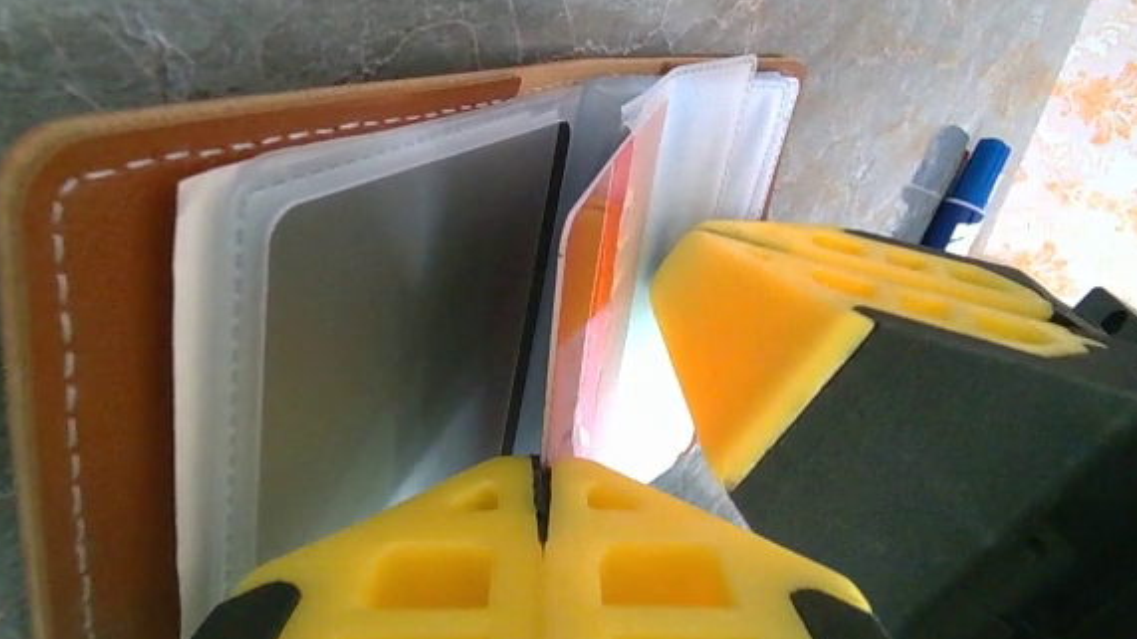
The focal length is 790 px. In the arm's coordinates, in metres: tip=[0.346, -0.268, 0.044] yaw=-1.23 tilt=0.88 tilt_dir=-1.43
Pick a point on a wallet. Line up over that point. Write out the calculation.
Wallet: at (287, 307)
Spot straight below the gripper: (444, 427)
Gap right in the picture ≈ -0.017 m
Gap up in the picture ≈ 0.035 m
Picture right, in the arm's axes = (cos(yaw), sin(yaw)) = (cos(-1.23), sin(-1.23)) = (0.334, -0.942)
Picture up, in the arm's axes = (-sin(yaw), cos(yaw)) = (0.942, 0.334)
Move = gap right · picture right + gap up · picture up = -0.017 · (0.334, -0.942) + 0.035 · (0.942, 0.334) = (0.027, 0.028) m
Target = tip + move = (0.346, -0.268) + (0.027, 0.028) = (0.373, -0.240) m
Length of the move = √(0.027² + 0.028²) = 0.039 m
Lined up before the move (within 0.02 m)? 0.039 ≥ 0.02, so no
